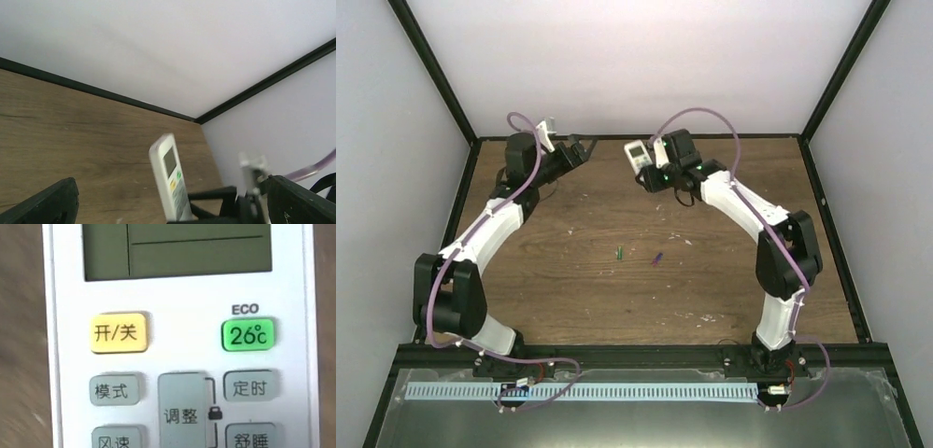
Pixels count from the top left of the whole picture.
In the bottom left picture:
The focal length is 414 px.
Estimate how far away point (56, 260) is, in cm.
8.6
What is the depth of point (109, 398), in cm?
8.5
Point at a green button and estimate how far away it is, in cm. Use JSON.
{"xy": [247, 334], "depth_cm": 8.4}
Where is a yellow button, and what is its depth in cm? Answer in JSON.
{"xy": [118, 334], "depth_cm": 8.5}
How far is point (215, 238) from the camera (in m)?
0.084
